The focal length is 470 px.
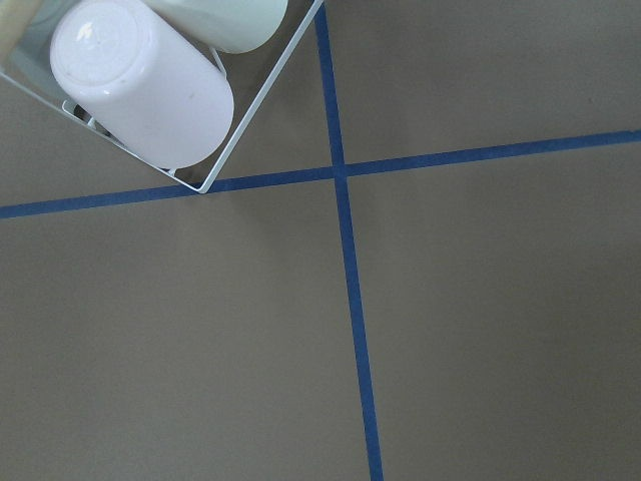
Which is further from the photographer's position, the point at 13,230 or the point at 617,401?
the point at 13,230

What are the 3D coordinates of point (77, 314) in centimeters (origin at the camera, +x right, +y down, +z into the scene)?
(-19.6, 5.7, 37.4)

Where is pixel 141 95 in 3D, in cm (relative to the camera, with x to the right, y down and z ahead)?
(-8.6, -7.1, 22.3)

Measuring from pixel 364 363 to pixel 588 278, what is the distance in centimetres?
18.6

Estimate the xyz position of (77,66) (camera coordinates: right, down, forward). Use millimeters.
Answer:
(-114, -82, 217)

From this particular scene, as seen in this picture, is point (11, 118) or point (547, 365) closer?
point (547, 365)

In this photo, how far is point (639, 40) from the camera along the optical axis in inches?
14.52

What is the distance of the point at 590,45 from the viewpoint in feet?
1.214

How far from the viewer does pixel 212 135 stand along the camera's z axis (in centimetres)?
27.6

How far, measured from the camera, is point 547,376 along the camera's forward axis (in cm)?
35.9

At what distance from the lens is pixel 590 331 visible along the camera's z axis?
0.359 m

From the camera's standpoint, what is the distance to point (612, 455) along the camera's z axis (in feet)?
1.161

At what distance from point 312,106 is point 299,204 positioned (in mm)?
80

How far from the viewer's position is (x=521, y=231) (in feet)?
1.197

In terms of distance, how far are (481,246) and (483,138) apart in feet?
0.279

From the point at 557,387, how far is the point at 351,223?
0.665ft

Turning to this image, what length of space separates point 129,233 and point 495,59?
325 millimetres

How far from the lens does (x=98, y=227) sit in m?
0.377

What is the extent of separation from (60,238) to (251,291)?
0.532ft

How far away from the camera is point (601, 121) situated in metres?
0.367
